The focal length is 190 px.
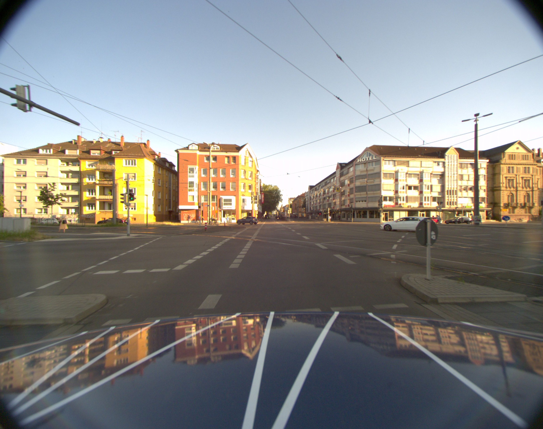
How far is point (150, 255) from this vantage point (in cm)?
802

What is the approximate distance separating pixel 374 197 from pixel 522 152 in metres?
43.8

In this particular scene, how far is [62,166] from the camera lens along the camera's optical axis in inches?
1708

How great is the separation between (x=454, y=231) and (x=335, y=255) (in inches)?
720

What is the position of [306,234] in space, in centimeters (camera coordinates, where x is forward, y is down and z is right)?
(1644, 150, 292)

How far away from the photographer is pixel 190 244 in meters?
10.9

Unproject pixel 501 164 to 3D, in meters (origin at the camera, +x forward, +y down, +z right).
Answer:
(51.27, -13.99, 61.61)

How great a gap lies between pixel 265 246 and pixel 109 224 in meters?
28.9

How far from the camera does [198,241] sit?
39.3ft

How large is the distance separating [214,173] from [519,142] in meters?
83.0

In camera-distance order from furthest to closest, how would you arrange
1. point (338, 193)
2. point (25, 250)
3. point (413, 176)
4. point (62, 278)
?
point (338, 193)
point (413, 176)
point (25, 250)
point (62, 278)

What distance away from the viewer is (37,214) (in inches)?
1691

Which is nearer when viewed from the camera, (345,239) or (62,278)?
(62,278)

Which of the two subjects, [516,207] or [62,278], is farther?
[516,207]

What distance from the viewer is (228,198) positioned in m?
45.3

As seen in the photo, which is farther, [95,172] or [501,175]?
[501,175]

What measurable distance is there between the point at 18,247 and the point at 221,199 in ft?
118

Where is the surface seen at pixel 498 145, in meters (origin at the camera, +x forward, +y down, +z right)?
(55.46, -20.59, 65.72)

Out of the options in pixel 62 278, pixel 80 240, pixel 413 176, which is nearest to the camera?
pixel 62 278

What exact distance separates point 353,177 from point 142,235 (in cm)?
5195

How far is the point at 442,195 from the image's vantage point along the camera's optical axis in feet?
163

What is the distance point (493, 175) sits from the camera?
52780mm

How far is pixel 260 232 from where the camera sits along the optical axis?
58.1 ft
